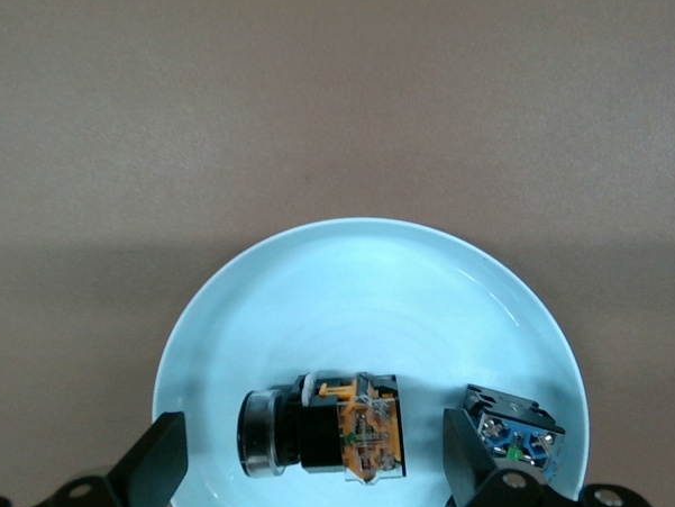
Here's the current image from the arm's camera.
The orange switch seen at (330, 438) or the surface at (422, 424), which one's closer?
The orange switch seen at (330, 438)

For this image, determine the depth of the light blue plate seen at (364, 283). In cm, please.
Approximately 19.4 cm

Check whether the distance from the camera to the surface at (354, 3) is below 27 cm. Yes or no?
Yes

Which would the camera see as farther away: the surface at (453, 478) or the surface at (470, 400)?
The surface at (470, 400)

